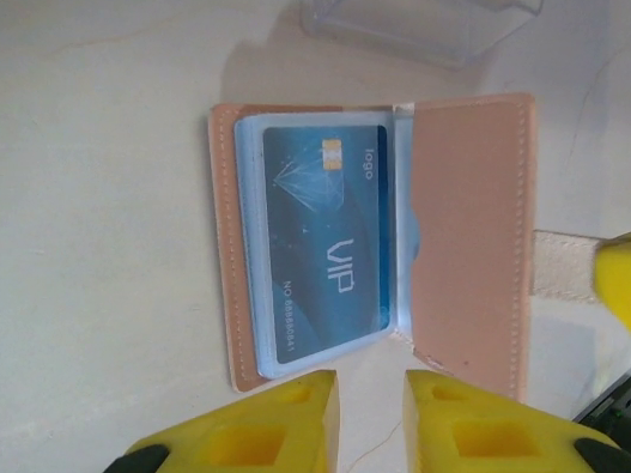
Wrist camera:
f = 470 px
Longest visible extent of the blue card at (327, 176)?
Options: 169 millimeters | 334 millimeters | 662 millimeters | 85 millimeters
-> 85 millimeters
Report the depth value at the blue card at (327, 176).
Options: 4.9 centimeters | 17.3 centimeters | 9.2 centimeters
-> 17.3 centimeters
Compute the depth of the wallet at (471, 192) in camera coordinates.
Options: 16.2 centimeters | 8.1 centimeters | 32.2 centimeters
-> 16.2 centimeters
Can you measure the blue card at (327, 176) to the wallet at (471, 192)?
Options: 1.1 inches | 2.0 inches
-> 2.0 inches
